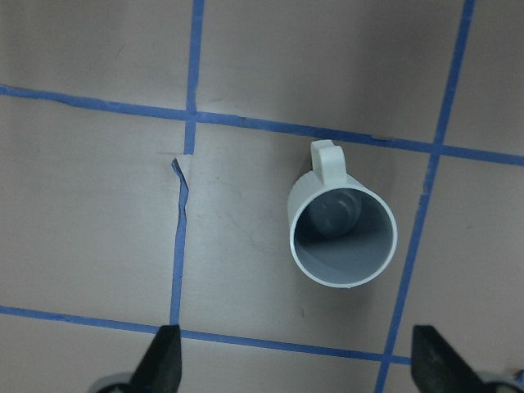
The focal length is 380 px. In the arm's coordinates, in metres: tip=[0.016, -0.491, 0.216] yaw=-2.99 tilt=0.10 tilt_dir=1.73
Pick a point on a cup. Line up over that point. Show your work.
Cup: pixel (342, 237)
Where the gripper would land: (277, 208)
Gap right in the image ≈ 0.065 m
Gap up in the image ≈ -0.029 m
Image right, in the arm's axes = (cos(yaw), sin(yaw)) = (cos(-2.99), sin(-2.99)) = (-0.989, -0.151)
Image up, in the arm's axes = (-sin(yaw), cos(yaw)) = (0.151, -0.989)
Move = gap right * image right + gap up * image up = 0.065 * (-0.989, -0.151) + (-0.029) * (0.151, -0.989) = (-0.069, 0.019) m
Target = tip + move = (0.016, -0.491) + (-0.069, 0.019) = (-0.053, -0.472) m
Length of the move = sqrt((-0.069)^2 + 0.019^2) = 0.072 m
Lined up to begin with (within 0.02 m)? 0.072 >= 0.02, so no
